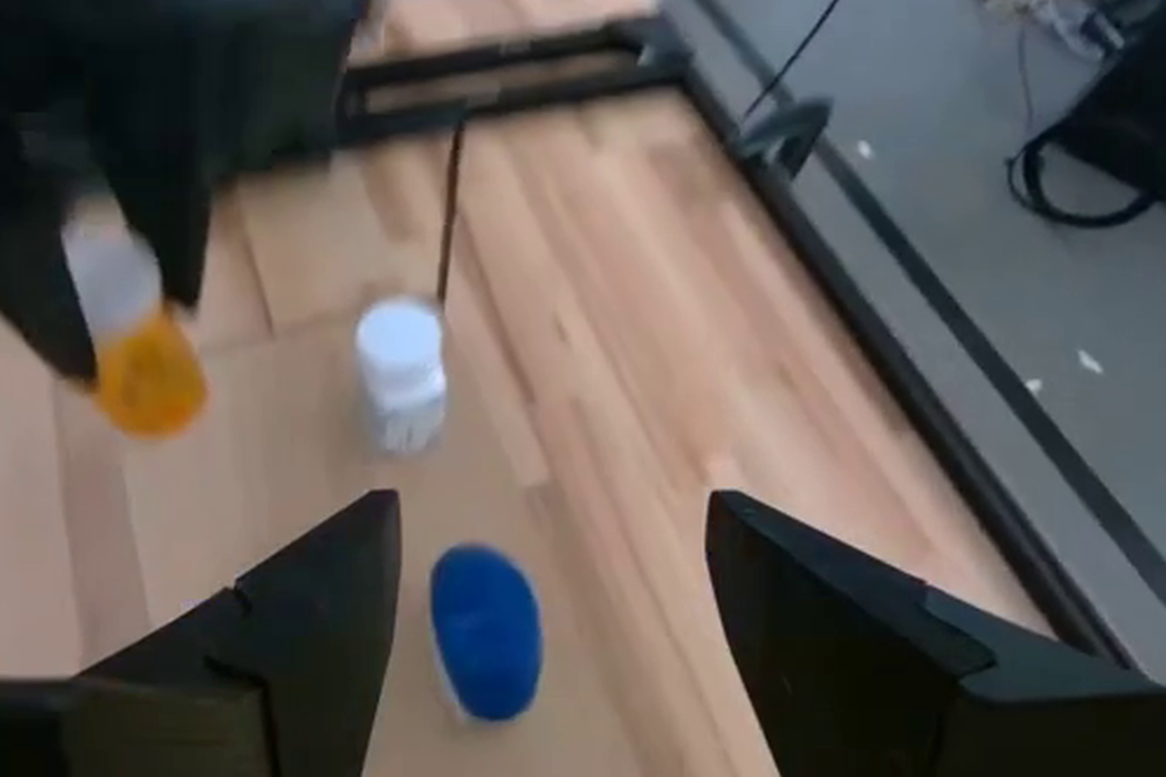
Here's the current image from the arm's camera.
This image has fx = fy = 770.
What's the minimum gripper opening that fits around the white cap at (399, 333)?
1.5 in.
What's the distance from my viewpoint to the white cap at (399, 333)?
14.1 in.
